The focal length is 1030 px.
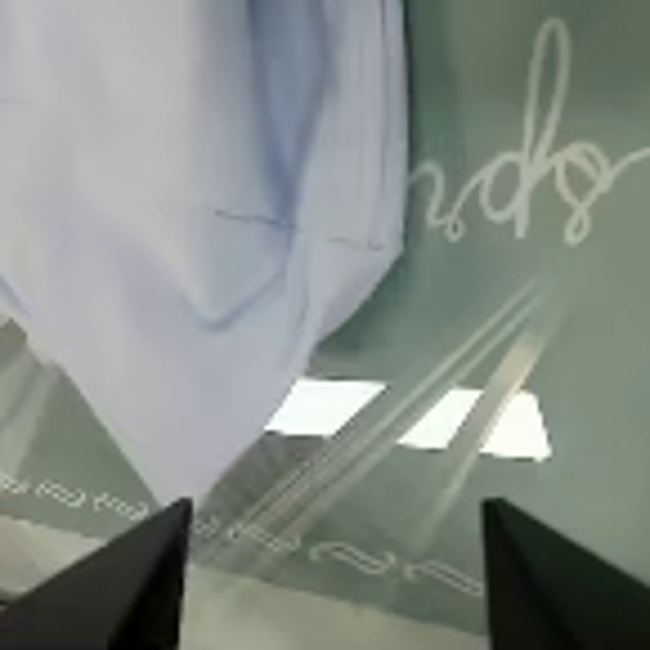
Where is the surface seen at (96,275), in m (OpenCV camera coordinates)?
(-0.067, -0.014, 0.300)

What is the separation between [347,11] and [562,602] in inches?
5.05

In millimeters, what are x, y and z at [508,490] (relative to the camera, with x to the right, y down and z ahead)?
(46, 42, 259)

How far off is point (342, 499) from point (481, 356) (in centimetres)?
7.9

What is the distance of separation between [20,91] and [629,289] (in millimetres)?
175

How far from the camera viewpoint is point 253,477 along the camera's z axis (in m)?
0.321

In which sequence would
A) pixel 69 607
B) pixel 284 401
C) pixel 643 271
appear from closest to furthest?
pixel 69 607, pixel 643 271, pixel 284 401

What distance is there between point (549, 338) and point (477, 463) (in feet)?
0.154

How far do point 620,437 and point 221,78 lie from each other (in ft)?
0.403

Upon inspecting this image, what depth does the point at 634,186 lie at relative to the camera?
201 millimetres

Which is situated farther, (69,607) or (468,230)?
(468,230)

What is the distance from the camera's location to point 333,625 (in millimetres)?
335

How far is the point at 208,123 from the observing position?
248 millimetres

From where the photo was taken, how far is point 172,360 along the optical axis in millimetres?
300

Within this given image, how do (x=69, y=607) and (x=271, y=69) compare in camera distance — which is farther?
(x=271, y=69)

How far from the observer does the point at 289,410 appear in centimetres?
29.6

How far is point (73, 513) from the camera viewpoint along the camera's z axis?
1.323 ft

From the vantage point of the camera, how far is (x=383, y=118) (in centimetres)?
22.2

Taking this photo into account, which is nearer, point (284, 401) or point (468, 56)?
point (468, 56)

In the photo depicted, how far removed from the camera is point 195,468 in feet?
1.065

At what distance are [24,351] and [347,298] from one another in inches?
6.35

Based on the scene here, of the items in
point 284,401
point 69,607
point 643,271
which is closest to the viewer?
point 69,607

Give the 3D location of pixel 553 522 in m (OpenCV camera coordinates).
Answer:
(0.057, 0.049, 0.256)
